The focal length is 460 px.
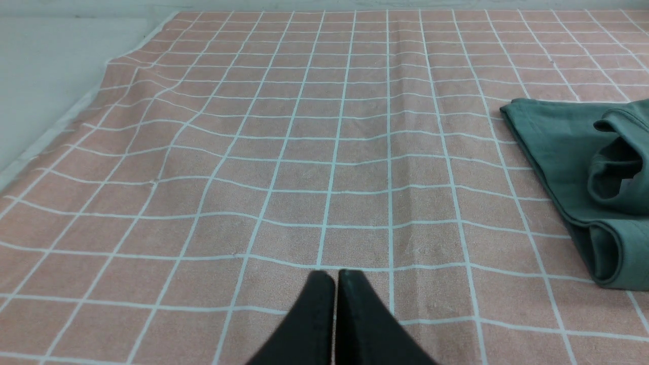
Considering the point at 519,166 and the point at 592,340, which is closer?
the point at 592,340

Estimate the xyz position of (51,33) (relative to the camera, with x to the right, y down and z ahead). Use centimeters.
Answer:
(-41.8, -23.6, 69.9)

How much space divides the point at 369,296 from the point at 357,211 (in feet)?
0.797

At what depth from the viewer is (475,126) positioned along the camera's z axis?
0.425m

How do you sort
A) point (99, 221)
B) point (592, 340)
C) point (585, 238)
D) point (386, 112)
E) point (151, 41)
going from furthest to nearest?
point (151, 41)
point (386, 112)
point (99, 221)
point (585, 238)
point (592, 340)

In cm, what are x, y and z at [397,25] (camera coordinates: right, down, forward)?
(10.0, -22.9, 64.5)

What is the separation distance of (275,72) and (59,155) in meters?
0.246

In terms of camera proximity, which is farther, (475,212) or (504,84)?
(504,84)

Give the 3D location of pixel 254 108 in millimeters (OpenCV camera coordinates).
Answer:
(-74, -82, 472)

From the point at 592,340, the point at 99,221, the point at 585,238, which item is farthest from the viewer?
the point at 99,221

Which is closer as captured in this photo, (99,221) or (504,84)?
(99,221)

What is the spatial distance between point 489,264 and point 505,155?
0.131 meters

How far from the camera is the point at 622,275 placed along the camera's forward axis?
258 millimetres

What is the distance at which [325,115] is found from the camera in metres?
0.456

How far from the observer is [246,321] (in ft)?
0.880

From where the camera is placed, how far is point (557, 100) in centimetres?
46.1

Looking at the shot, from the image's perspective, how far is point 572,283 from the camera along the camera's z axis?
0.921 ft

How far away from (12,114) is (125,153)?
7.32 inches

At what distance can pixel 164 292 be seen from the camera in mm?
287

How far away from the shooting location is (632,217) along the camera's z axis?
305mm

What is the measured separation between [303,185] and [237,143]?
9.1cm

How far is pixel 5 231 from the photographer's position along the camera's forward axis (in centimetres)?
33.1

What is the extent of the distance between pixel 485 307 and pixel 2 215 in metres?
0.346
